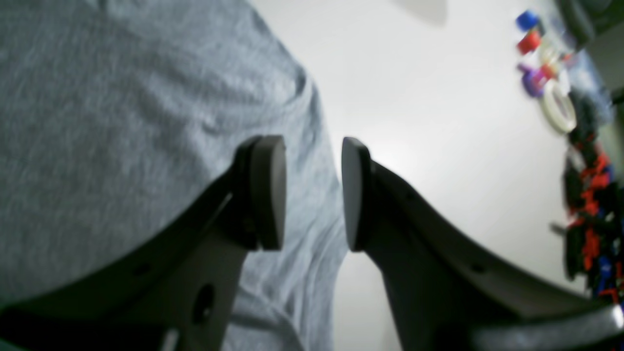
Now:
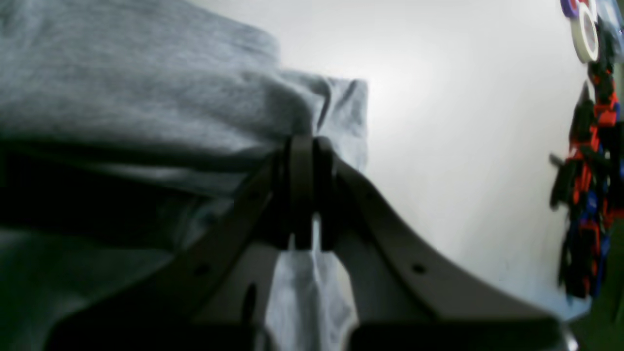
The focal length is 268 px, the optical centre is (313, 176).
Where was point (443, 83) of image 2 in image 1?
[432, 161]
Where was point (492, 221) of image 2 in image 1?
hidden
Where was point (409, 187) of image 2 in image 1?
hidden
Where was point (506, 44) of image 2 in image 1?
[483, 126]
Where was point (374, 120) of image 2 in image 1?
hidden
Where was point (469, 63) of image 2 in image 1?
[452, 143]
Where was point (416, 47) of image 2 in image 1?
[402, 134]
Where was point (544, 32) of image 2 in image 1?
[517, 115]
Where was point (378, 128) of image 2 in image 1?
hidden
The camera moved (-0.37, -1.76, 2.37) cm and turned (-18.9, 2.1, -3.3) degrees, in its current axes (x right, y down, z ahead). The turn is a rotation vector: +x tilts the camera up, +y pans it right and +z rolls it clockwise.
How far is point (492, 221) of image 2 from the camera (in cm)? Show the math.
Same point in image 1: hidden, so can't triangulate
Estimated depth ≈ 39.3 cm
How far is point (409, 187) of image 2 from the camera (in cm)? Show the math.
Same point in image 1: hidden, so can't triangulate
Estimated depth ≈ 29.4 cm
